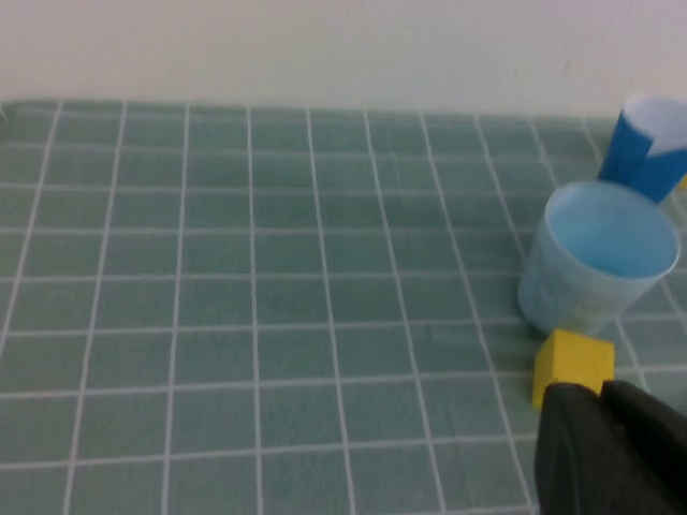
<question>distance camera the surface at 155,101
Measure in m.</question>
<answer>Looks like 0.557 m.</answer>
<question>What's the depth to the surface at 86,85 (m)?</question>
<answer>Roughly 0.541 m.</answer>
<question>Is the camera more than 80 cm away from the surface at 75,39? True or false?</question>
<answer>false</answer>
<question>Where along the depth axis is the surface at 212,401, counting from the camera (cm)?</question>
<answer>Somewhere near 38.6 cm.</answer>
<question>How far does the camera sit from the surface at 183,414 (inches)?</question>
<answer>About 14.9 in.</answer>
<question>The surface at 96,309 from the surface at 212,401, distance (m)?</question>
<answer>Around 0.101 m, point to point.</answer>
